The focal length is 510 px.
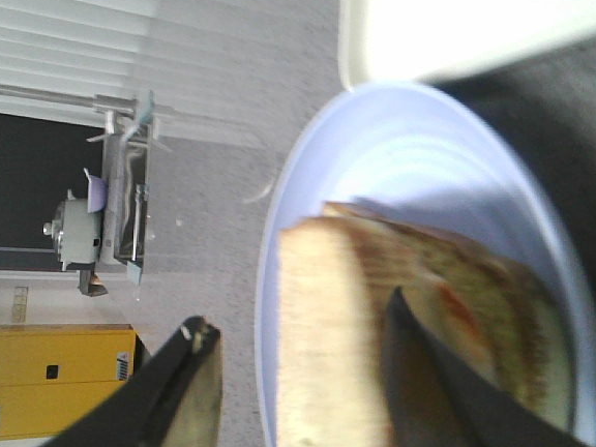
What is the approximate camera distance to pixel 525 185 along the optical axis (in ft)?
0.47

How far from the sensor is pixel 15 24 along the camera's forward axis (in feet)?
3.48

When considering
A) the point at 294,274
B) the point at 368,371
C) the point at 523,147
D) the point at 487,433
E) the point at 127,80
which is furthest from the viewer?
the point at 127,80

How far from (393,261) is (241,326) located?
0.29 meters

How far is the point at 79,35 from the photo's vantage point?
1.12 m

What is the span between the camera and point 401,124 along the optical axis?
0.22 meters

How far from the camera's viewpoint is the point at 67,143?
1.86m

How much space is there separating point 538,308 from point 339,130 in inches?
5.27

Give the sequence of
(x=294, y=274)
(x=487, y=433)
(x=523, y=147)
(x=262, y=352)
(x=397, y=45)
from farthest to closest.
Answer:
(x=262, y=352) → (x=397, y=45) → (x=294, y=274) → (x=523, y=147) → (x=487, y=433)

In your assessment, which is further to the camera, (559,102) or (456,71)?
(456,71)

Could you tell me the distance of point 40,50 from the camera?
1189 mm

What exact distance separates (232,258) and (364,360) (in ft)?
1.06

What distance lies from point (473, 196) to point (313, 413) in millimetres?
102

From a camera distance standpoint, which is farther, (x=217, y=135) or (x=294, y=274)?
(x=217, y=135)

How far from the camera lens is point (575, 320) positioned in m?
0.13

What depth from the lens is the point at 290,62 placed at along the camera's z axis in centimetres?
38.1

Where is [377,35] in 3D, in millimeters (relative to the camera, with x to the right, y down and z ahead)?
(41, -99, 267)

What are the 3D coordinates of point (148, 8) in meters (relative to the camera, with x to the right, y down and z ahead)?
(-0.291, -0.418, 0.985)

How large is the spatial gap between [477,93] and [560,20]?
1.78 inches

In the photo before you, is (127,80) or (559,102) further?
(127,80)

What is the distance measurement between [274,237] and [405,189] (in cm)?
10.4

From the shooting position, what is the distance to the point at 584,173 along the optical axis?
0.535ft

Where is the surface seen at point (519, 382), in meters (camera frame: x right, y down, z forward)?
(0.065, 0.046, 0.153)
